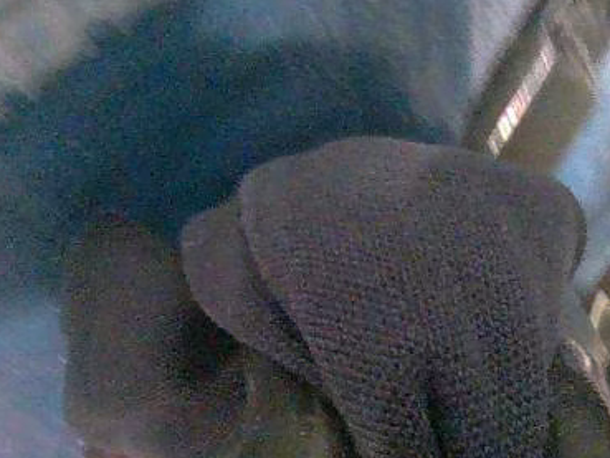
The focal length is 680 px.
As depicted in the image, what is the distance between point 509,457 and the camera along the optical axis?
0.196ft

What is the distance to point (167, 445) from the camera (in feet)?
0.35

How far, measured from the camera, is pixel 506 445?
6.0cm

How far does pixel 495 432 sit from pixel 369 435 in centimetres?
1.2

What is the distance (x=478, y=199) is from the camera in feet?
0.24

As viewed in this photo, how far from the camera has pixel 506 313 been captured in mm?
64

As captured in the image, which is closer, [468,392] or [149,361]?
[468,392]

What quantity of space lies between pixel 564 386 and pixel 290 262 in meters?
0.03

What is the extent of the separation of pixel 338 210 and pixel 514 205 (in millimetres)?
20

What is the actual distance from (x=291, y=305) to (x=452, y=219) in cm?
1.9

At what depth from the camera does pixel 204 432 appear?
0.10 metres

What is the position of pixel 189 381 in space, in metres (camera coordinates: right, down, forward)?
(-0.018, 0.024, 0.105)

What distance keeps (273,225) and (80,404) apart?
0.210ft

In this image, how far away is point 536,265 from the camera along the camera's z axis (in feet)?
0.23

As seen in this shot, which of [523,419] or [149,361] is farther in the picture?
[149,361]

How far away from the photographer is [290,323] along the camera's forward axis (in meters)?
0.07

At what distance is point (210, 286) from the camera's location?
0.08m

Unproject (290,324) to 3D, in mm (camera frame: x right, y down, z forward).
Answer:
(-1, 10, 68)

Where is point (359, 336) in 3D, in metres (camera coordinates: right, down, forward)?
(0.005, 0.010, 0.062)

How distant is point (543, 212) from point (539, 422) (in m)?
0.03
